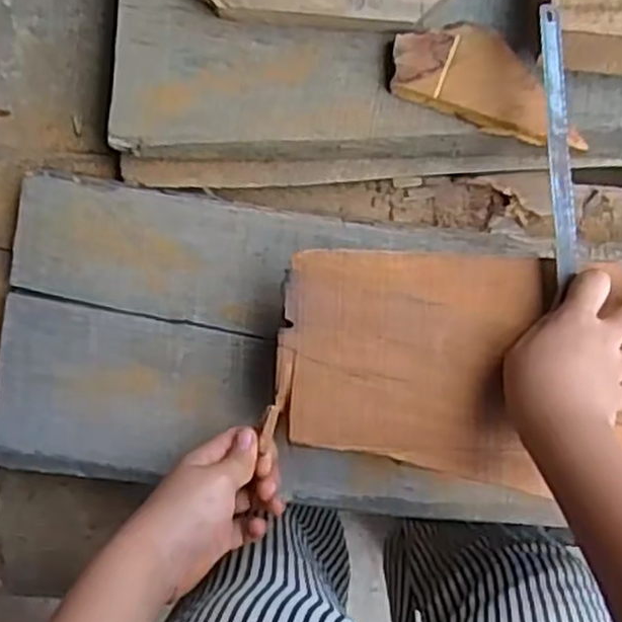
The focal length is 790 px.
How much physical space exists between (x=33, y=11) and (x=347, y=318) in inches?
14.56

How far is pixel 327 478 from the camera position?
1.962 feet

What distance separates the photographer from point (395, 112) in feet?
1.958

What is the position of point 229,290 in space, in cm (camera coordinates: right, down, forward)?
(-6.2, -1.6, 60.2)

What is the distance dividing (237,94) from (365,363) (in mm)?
221

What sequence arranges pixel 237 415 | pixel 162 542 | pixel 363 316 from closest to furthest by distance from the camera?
pixel 162 542, pixel 363 316, pixel 237 415

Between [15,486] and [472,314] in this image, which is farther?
[15,486]

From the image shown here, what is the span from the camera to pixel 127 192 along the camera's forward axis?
59.3 centimetres

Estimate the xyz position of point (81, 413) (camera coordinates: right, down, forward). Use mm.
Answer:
(-172, 77, 587)

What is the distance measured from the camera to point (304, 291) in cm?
54.0

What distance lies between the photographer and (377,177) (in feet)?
2.081

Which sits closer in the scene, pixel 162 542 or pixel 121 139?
pixel 162 542

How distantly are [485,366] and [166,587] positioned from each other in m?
0.254

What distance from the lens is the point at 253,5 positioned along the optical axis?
578mm

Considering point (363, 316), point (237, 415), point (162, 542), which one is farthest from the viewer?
point (237, 415)

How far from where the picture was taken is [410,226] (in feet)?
2.062

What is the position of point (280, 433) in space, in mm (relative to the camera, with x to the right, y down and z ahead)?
(-21, 84, 540)

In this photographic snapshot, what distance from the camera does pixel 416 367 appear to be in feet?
1.781

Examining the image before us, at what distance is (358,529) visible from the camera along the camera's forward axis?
1.275 m

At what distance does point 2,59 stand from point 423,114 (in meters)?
0.343

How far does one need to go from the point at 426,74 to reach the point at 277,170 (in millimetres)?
134

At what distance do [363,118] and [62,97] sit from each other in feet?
0.818

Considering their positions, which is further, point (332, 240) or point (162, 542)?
point (332, 240)
